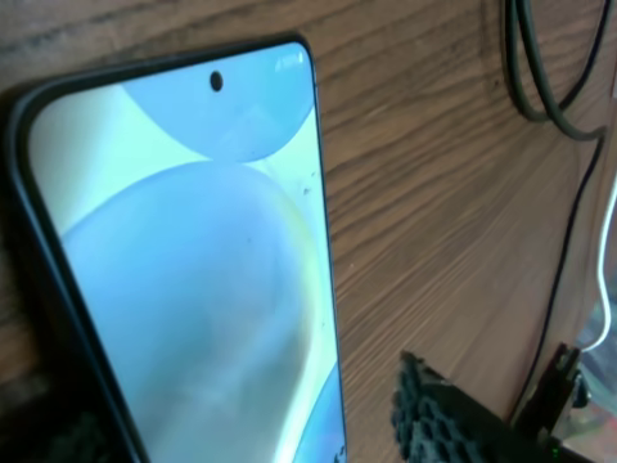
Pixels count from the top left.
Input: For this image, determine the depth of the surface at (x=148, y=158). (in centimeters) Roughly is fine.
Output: About 7 centimeters from the camera.
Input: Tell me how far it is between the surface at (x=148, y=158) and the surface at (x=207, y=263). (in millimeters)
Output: Just about 25 millimeters.
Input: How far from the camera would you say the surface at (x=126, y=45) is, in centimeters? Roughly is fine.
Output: Depth: 8 centimeters.
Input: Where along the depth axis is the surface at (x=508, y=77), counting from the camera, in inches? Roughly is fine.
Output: The camera is 8 inches from the surface at (x=508, y=77).
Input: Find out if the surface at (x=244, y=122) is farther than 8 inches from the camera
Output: No
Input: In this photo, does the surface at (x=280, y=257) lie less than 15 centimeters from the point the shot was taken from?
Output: Yes
